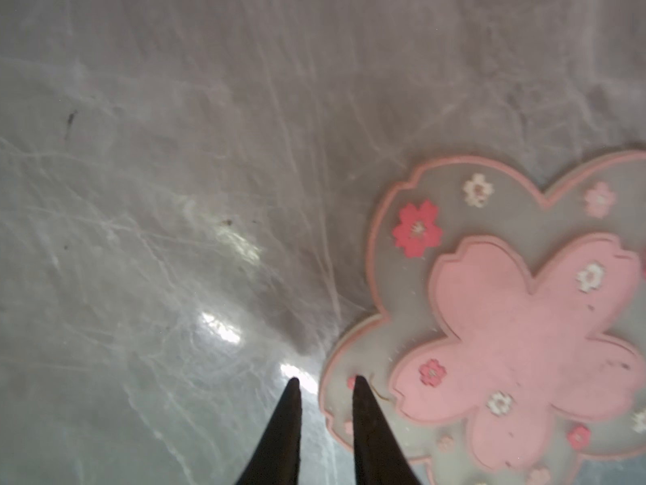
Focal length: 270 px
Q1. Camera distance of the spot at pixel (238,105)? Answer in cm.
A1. Approx. 8.7 cm

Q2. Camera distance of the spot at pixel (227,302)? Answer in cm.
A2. Approx. 10.3 cm

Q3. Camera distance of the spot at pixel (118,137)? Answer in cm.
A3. Approx. 9.0 cm

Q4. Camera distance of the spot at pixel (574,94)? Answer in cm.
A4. Approx. 8.5 cm

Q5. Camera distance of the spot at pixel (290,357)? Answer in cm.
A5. Approx. 10.8 cm

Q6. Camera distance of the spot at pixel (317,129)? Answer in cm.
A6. Approx. 8.9 cm

